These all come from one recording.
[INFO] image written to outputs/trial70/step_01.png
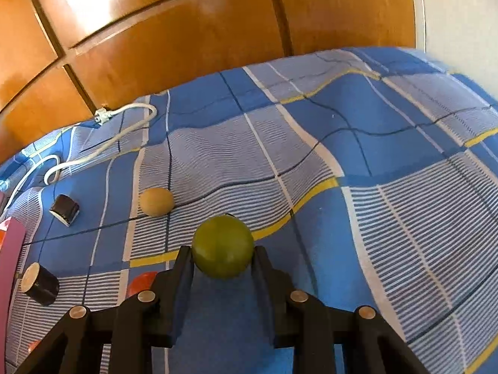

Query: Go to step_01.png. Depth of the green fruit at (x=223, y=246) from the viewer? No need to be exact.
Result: About 4 inches.
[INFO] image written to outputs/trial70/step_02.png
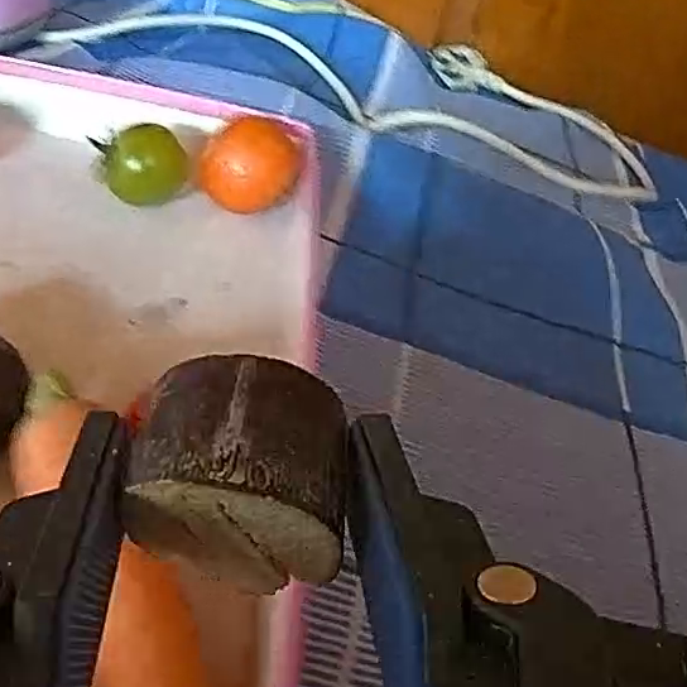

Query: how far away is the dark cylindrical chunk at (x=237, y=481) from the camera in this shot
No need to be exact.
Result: About 4 inches.
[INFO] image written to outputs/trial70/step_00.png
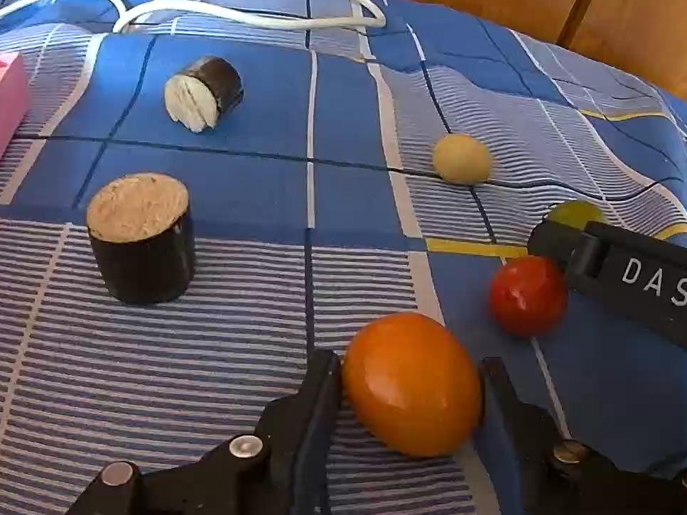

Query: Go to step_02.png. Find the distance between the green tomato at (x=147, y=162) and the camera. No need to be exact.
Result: About 11 inches.
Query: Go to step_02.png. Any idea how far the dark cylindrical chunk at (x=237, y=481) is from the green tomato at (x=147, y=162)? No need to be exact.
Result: About 8 inches.
